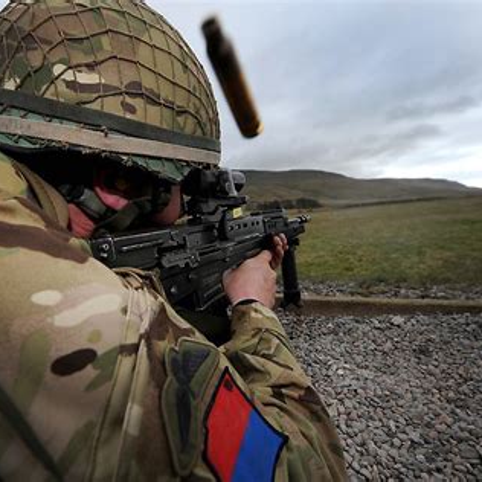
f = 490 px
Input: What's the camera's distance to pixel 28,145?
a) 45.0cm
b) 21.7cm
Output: a
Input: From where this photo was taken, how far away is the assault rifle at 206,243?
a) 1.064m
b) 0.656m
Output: b
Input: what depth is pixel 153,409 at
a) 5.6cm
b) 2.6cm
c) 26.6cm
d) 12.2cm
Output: c
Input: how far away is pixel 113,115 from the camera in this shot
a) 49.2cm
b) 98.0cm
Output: a
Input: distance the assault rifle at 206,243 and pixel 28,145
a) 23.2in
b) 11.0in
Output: b
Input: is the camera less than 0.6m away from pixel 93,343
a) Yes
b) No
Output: a
